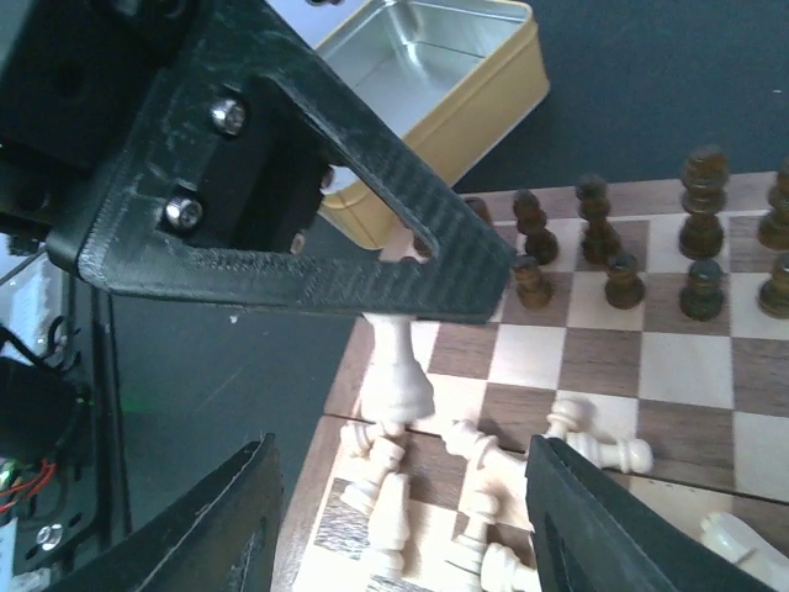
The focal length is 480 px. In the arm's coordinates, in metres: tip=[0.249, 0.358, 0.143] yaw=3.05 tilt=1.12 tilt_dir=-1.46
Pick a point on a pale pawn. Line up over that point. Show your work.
Pale pawn: at (629, 455)
Spot straight below the gripper: (514, 544)
Error right in the picture ≈ 0.044 m
Error up in the picture ≈ 0.025 m
Picture right, in the arm's axes = (cos(yaw), sin(yaw)) = (cos(3.05), sin(3.05)) = (-0.996, 0.091)
Picture up, in the arm's axes = (-sin(yaw), cos(yaw)) = (-0.091, -0.996)
Move = error right · picture right + error up · picture up = 0.044 · (-0.996, 0.091) + 0.025 · (-0.091, -0.996) = (-0.046, -0.021) m
Target = tip + move = (0.249, 0.358) + (-0.046, -0.021) = (0.203, 0.337) m
Length of the move = √((-0.046)² + (-0.021)²) = 0.051 m
Lined up before the move (within 0.02 m)? 0.051 ≥ 0.02, so no
